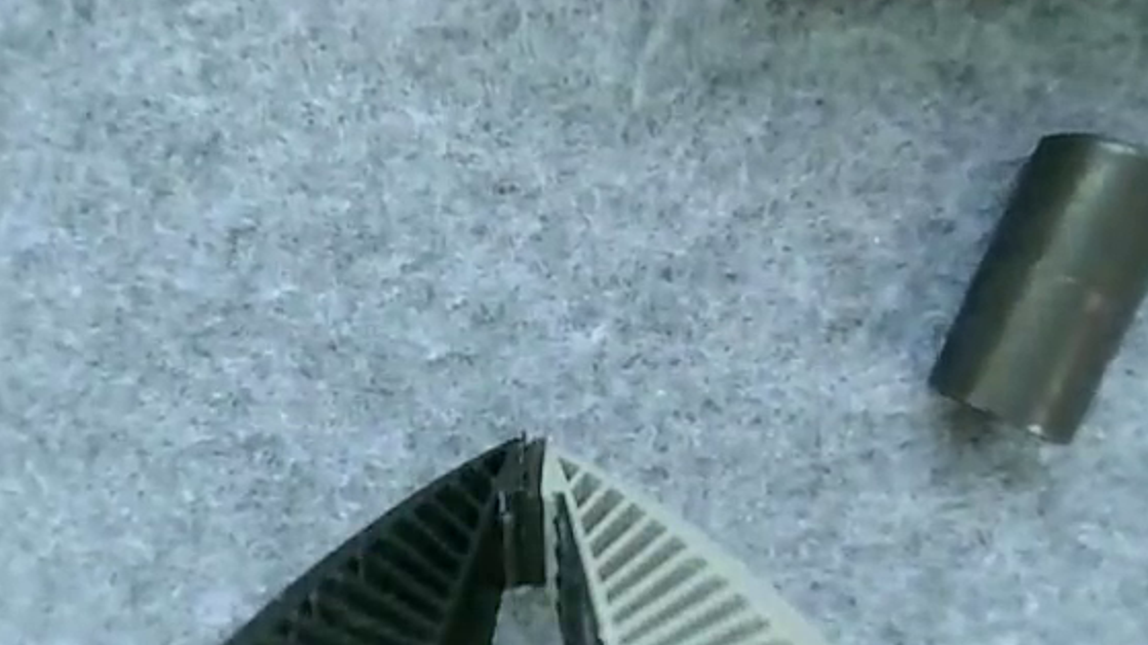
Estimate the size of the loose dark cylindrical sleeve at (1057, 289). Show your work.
Physical size ~ 3.2 cm
Opposite edges: (998, 418), (1125, 144)
Size in the image = sqrt((1125 - 998)**2 + (418 - 144)**2) = 302 px
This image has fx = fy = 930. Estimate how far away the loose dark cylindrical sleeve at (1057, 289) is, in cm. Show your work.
Distance = focal length * physical size / size in the image = 930 * 3.2 / 302 = 9.9 cm
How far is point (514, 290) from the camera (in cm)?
11.7
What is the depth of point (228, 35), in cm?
11.6
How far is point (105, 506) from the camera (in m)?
0.12
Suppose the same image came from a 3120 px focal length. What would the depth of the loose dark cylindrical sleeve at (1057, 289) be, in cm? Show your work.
Distance = focal length * physical size / size in the image = 3120 * 3.2 / 302 = 33.1 cm
